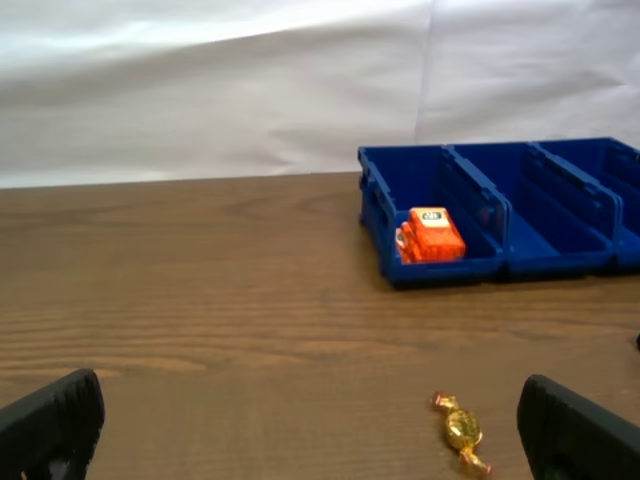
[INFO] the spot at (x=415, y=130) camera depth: 59 centimetres.
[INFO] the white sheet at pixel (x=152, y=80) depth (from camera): 52 centimetres.
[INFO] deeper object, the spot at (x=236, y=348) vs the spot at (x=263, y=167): The spot at (x=263, y=167).
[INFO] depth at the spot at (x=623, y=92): 60 centimetres.
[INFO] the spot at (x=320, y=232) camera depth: 48 centimetres.
